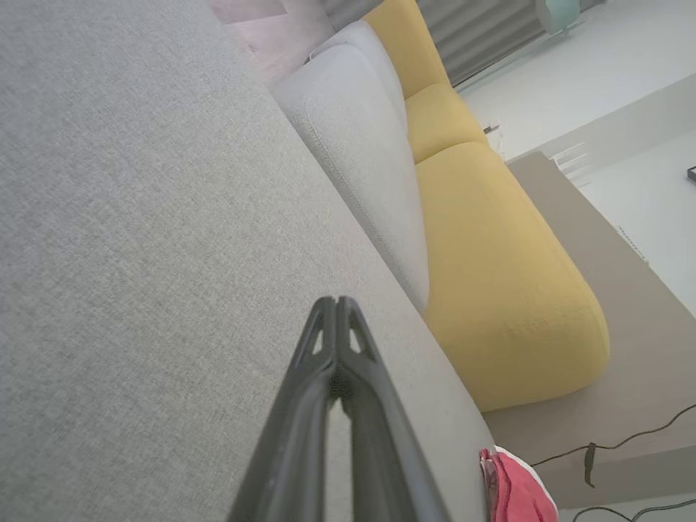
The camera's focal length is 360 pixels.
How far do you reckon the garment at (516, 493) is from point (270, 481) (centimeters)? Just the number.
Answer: 54.5
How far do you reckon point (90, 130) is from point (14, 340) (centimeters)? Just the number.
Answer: 10.9
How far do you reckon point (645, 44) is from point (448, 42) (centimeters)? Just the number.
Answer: 161.2
